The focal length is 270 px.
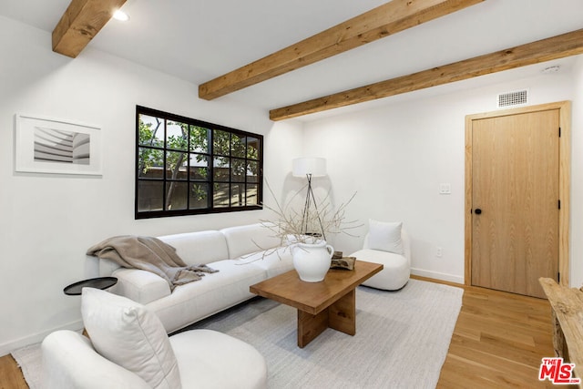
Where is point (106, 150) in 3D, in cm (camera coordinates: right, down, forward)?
(-176, -41, 257)

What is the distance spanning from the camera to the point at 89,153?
246 cm

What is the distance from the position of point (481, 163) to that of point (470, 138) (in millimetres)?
336

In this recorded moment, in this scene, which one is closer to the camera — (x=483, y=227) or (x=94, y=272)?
(x=94, y=272)

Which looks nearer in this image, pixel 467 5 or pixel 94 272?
pixel 467 5

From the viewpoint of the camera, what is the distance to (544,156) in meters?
2.99

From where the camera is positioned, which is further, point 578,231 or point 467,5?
point 578,231

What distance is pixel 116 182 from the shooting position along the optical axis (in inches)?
104

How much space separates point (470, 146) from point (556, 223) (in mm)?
1205

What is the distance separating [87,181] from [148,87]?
3.73ft

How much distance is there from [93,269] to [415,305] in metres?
3.12

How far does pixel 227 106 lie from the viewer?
3.70 metres

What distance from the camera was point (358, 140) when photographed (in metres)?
4.38

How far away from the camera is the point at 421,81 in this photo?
114 inches

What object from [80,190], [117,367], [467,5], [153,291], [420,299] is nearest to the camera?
[117,367]

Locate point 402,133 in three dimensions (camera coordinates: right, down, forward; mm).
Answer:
(1609, -888, 3943)

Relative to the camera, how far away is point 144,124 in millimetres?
2883

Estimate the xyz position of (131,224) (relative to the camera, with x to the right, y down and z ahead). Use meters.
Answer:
(-1.62, 0.30, 2.75)

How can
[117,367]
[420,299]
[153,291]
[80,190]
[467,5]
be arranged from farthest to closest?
[420,299] → [80,190] → [153,291] → [467,5] → [117,367]

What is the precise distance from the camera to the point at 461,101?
3475mm

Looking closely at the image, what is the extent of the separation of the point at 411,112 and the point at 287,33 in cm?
242

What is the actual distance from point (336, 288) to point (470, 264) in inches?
92.9

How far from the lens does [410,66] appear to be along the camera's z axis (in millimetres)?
2799
